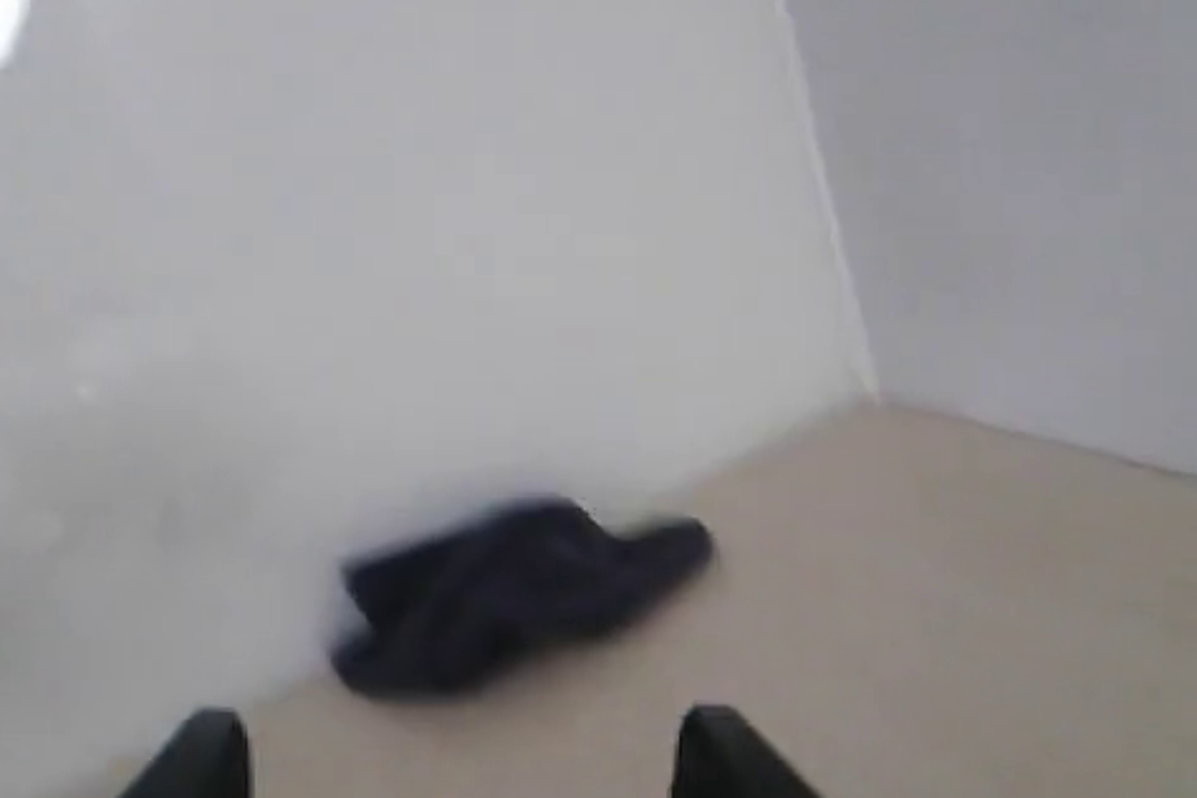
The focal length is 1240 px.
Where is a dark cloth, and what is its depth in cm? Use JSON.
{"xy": [534, 579], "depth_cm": 65.6}
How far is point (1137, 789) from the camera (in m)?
0.43
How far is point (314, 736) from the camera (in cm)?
65.8
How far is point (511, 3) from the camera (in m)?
0.65
